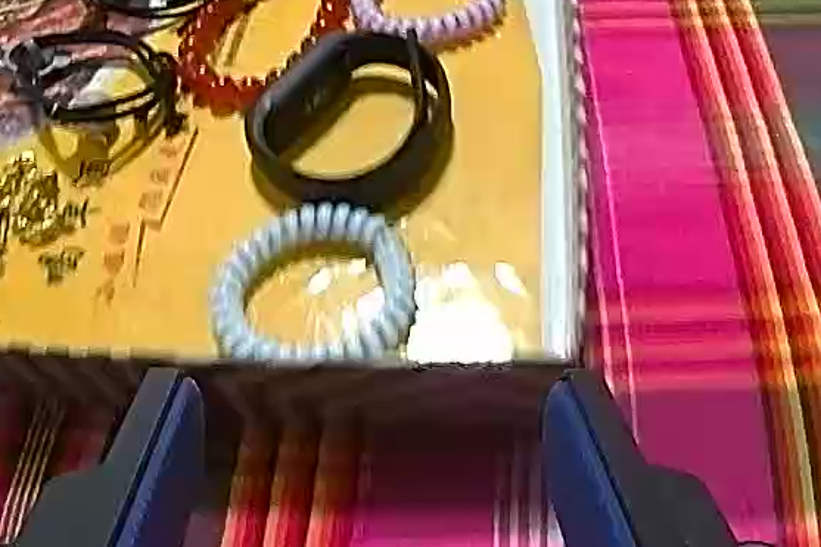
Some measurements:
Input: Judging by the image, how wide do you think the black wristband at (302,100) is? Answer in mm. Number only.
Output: 61
